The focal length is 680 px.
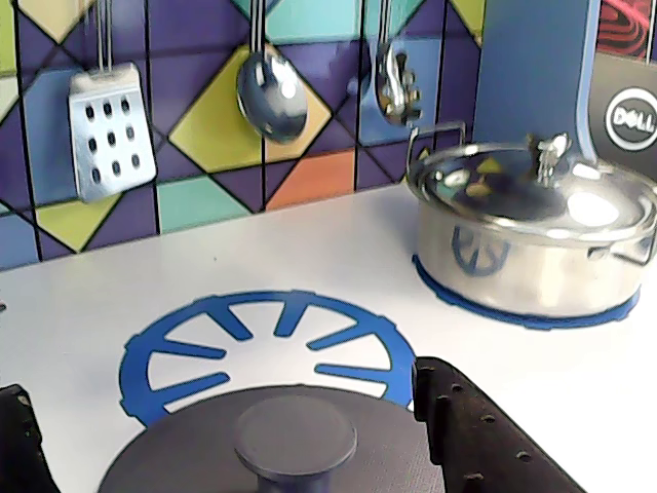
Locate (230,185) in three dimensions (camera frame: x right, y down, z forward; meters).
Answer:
(-0.061, -0.028, 0.336)

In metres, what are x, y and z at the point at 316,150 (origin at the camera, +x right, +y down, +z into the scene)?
(-0.019, -0.049, 0.362)

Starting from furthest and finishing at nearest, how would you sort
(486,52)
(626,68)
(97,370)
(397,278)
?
(626,68) > (486,52) > (397,278) > (97,370)

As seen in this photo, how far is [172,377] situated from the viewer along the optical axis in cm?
21.3

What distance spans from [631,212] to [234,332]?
16.1cm

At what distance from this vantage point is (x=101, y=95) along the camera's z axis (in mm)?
265

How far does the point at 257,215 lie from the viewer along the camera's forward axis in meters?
0.35

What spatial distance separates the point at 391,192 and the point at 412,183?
11.1 cm

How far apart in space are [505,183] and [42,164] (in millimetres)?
193

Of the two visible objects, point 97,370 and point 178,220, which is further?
point 178,220

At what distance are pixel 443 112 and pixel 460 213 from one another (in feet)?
0.55

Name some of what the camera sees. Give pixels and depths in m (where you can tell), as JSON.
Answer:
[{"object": "ladle", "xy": [272, 98], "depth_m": 0.298}, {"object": "lid", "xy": [298, 452]}, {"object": "blue burner ring", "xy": [185, 354]}, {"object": "tabletop", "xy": [339, 257], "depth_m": 0.309}, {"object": "shiny silver pot", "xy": [529, 241], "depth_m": 0.246}, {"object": "slotted turner", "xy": [110, 129], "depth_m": 0.270}]

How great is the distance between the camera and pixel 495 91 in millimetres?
407

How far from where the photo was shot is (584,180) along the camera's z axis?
28.3cm

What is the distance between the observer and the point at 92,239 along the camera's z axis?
29.7 cm

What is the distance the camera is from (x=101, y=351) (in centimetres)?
22.3

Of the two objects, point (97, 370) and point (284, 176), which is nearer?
point (97, 370)

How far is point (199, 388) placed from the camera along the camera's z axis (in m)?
0.21
